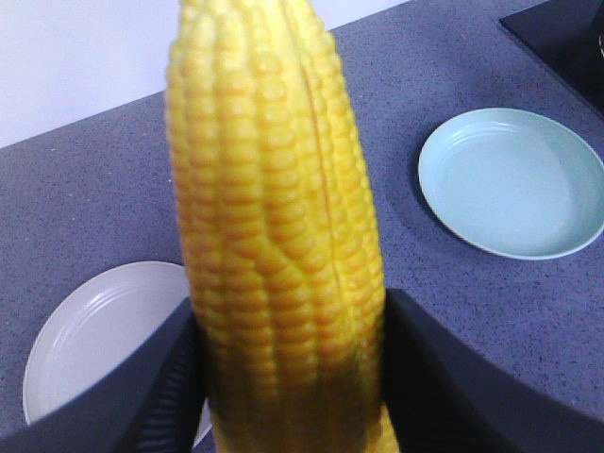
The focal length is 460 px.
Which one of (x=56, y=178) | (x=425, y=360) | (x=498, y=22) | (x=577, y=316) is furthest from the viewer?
(x=498, y=22)

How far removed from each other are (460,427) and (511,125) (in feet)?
1.768

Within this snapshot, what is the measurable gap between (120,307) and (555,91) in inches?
22.16

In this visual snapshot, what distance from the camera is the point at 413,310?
0.103m

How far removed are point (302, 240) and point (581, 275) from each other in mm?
458

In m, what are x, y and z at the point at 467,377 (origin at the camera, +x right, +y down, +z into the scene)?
(0.029, 0.028, 0.077)

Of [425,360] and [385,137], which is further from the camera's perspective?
[385,137]

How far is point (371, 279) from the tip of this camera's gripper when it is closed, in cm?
3.0

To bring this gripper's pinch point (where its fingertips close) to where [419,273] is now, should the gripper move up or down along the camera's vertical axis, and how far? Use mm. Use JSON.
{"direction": "down", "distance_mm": 34}

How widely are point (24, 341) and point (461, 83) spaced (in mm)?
575

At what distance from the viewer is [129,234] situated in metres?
0.512

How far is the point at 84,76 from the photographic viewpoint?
57.0 centimetres

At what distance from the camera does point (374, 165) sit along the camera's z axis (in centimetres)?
53.9

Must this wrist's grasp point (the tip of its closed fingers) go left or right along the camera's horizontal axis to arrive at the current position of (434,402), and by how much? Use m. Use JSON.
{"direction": "right", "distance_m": 0.024}

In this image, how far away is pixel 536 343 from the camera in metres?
0.418

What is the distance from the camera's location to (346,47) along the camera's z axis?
25.78 inches

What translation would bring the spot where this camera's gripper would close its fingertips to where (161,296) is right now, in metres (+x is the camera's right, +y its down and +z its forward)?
(-0.128, 0.057, 0.339)

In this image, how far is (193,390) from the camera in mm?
96

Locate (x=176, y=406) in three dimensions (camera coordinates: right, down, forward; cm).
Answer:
(-2.1, 3.5, 8.3)

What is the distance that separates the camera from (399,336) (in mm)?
98

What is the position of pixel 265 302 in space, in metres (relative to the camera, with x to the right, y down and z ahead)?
(-0.005, 0.018, 0.090)

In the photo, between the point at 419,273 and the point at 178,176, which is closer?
the point at 178,176

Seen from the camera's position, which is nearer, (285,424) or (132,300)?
(285,424)

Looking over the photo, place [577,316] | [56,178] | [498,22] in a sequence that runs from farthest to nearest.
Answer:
1. [498,22]
2. [56,178]
3. [577,316]

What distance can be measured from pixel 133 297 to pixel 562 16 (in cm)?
67.0

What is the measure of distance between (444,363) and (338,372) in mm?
23

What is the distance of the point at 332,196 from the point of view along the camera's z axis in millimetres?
91
